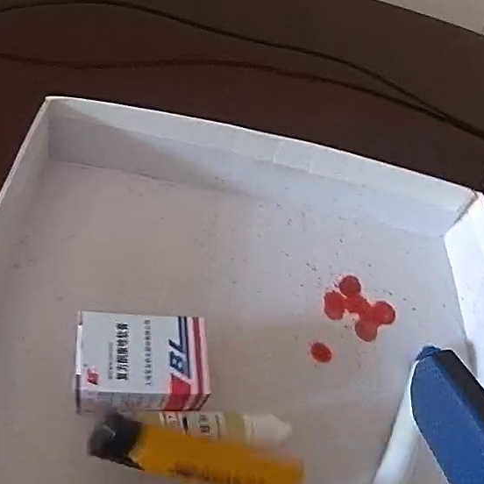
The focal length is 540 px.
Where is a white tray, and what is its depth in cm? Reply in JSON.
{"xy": [123, 207], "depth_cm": 27.3}
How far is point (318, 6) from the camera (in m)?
0.462
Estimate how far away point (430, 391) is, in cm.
9.7
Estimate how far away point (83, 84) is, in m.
0.329
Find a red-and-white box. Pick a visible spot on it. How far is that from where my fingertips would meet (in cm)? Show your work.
Where the fingertips would meet: at (186, 349), depth ≈ 13.1 cm
Red-and-white box: at (132, 361), depth ≈ 18.8 cm
Forward = object depth - fingertip depth = 18.8 - 13.1 = 5.7 cm
Right of the fingertips ≈ -1.9 cm
Down from the fingertips ≈ 2.0 cm
Straight-line distance = √(forward² + right² + down²) = √(5.7² + (-1.9)² + 2.0²) = 6.3 cm
